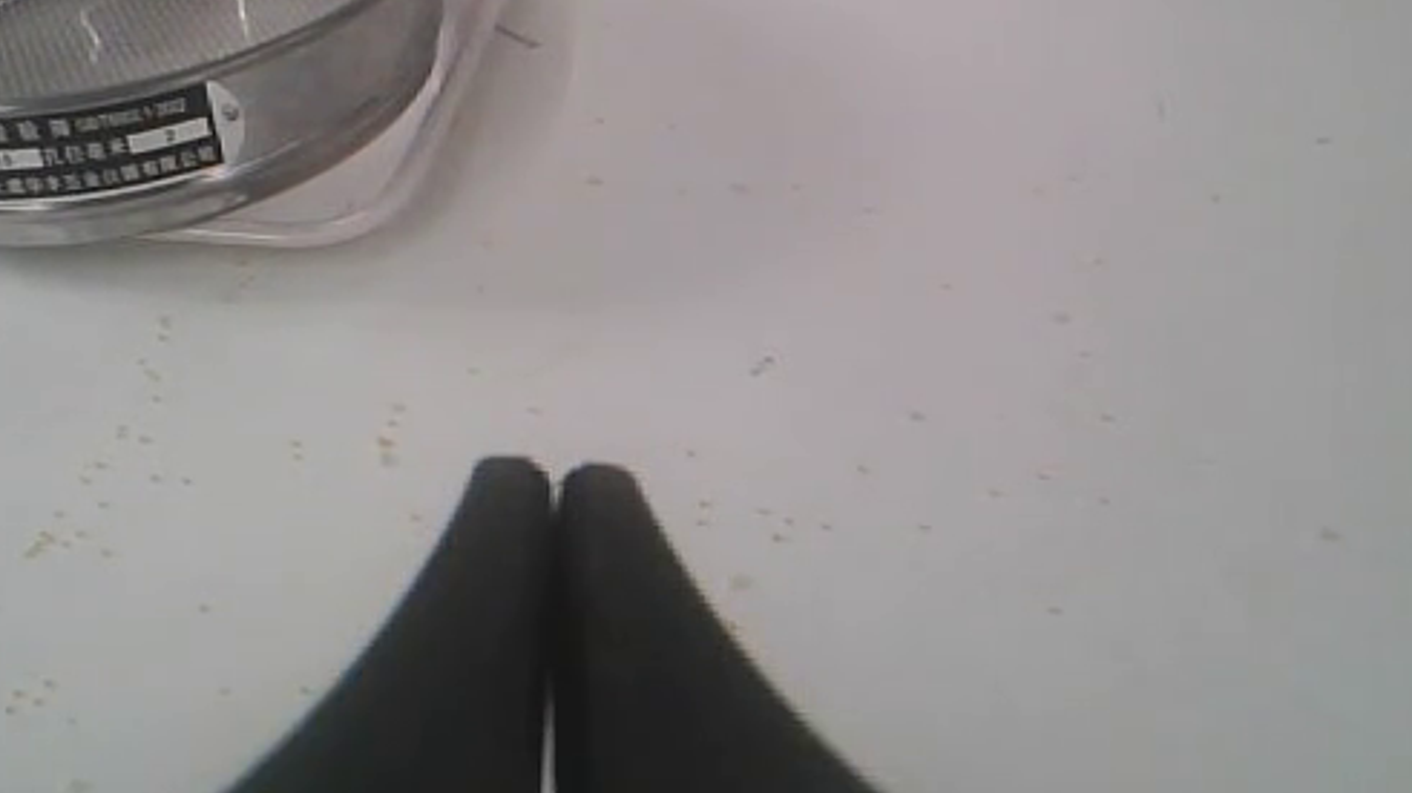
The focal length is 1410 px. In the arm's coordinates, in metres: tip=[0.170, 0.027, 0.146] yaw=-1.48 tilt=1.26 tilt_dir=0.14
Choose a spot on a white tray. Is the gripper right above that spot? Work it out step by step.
White tray: pixel (455, 35)
Spot straight below the gripper: below the image
Gap right in the image ≈ -0.052 m
Gap up in the image ≈ 0.332 m
Image right, in the arm's axes = (cos(yaw), sin(yaw)) = (cos(-1.48), sin(-1.48)) = (0.091, -0.996)
Image up, in the arm's axes = (-sin(yaw), cos(yaw)) = (0.996, 0.091)
Move = gap right × image right + gap up × image up = -0.052 × (0.091, -0.996) + 0.332 × (0.996, 0.091) = (0.326, 0.082) m
Goal = tip + move = (0.170, 0.027) + (0.326, 0.082) = (0.496, 0.109) m
Length of the move = √(0.326² + 0.082²) = 0.336 m
Lined up (within 0.02 m)? 0.336 ≥ 0.02, so no
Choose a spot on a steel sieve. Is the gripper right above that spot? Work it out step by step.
Steel sieve: pixel (70, 122)
Spot straight below the gripper: below the image
Gap right in the image ≈ -0.139 m
Gap up in the image ≈ 0.227 m
Image right, in the arm's axes = (cos(yaw), sin(yaw)) = (cos(-1.48), sin(-1.48)) = (0.091, -0.996)
Image up, in the arm's axes = (-sin(yaw), cos(yaw)) = (0.996, 0.091)
Move = gap right × image right + gap up × image up = -0.139 × (0.091, -0.996) + 0.227 × (0.996, 0.091) = (0.213, 0.159) m
Goal = tip + move = (0.170, 0.027) + (0.213, 0.159) = (0.383, 0.186) m
Length of the move = √(0.213² + 0.159²) = 0.266 m
Lined up (within 0.02 m)? 0.266 ≥ 0.02, so no
